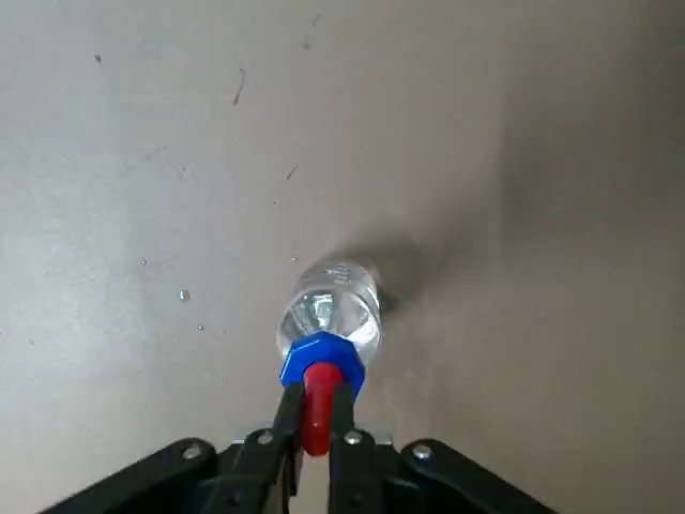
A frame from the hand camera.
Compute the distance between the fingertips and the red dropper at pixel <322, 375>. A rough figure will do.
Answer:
1 centimeter
